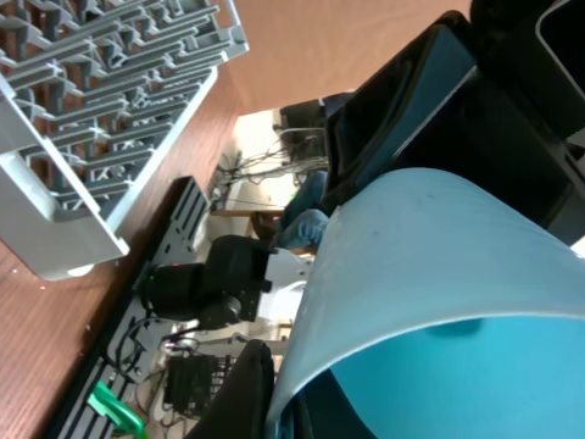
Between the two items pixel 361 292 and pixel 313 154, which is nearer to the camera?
pixel 361 292

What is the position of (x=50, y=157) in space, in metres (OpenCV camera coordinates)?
(-0.162, -0.041, 0.256)

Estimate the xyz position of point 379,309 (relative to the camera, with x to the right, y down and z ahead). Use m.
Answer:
(0.014, 0.014, 0.064)

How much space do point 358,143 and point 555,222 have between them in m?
0.081

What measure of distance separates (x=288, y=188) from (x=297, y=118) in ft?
2.342

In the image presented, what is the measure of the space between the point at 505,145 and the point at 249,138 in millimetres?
3107

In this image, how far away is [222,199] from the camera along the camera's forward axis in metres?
2.728

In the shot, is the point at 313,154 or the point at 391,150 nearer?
the point at 391,150

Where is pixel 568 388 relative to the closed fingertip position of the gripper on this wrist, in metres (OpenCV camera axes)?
(0.075, 0.009, 0.007)

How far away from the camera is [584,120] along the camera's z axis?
0.152 meters

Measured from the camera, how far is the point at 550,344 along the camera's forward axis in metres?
0.106

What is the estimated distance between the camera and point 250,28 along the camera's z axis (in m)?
0.767

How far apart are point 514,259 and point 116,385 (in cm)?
42.3

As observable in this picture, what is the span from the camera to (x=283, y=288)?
1.315 feet

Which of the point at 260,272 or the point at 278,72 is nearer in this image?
the point at 260,272

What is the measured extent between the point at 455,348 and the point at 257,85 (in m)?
0.799

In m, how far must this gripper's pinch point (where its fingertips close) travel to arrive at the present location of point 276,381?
0.023

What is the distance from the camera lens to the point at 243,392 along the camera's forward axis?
0.225 ft

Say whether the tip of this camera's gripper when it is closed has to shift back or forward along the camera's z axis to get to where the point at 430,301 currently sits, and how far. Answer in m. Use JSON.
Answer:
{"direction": "back", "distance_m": 0.035}

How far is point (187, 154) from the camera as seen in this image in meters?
0.615

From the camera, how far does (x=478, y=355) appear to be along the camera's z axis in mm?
117

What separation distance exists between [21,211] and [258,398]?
29.8 centimetres

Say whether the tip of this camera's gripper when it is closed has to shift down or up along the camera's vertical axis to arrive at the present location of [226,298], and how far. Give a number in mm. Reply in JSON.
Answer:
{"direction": "down", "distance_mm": 45}

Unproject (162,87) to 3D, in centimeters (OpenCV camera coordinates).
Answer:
(-18.2, -18.5, 54.4)

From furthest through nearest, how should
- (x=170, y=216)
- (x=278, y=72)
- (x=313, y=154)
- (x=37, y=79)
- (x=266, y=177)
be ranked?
(x=313, y=154) > (x=266, y=177) > (x=278, y=72) > (x=170, y=216) > (x=37, y=79)

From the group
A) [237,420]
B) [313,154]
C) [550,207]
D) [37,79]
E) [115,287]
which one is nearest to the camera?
[237,420]

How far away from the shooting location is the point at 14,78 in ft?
0.917
